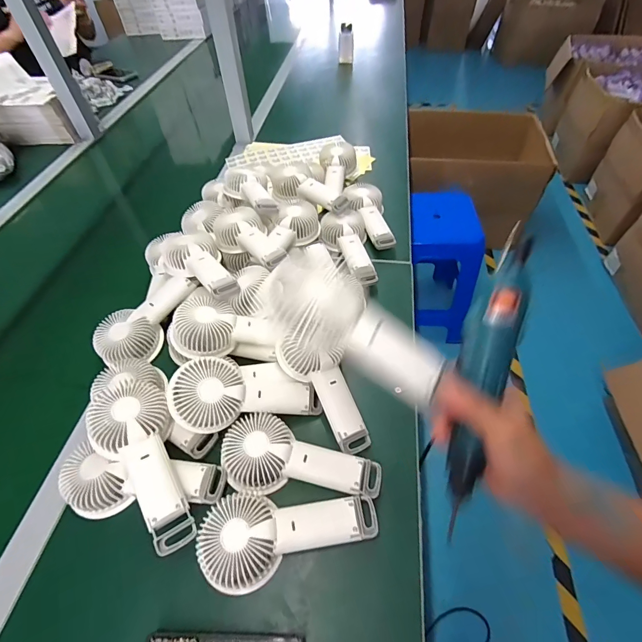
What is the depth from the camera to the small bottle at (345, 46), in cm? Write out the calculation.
Edge pixels: (345, 23), (345, 64)
Real span across the view ~ 14.6 cm
Apparent span = 64 - 23 = 41 px
Focal length ~ 350 px
Depth = focal length * real span / apparent span = 350 * 14.6 / 41 = 124.6 cm
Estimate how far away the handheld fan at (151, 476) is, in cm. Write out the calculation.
Edge pixels: (118, 381), (159, 556)
Real span across the view ~ 19.8 cm
Apparent span = sqrt((159 - 118)**2 + (556 - 381)**2) = 180 px
Depth = focal length * real span / apparent span = 350 * 19.8 / 180 = 38.5 cm
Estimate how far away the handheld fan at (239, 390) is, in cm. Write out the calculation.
Edge pixels: (169, 411), (311, 385)
Real span across the view ~ 17.9 cm
Apparent span = sqrt((311 - 169)**2 + (411 - 385)**2) = 144 px
Depth = focal length * real span / apparent span = 350 * 17.9 / 144 = 43.5 cm
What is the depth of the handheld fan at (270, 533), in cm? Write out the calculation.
Edge pixels: (202, 572), (370, 498)
Real span across the view ~ 19.1 cm
Apparent span = sqrt((370 - 202)**2 + (572 - 498)**2) = 184 px
Depth = focal length * real span / apparent span = 350 * 19.1 / 184 = 36.3 cm
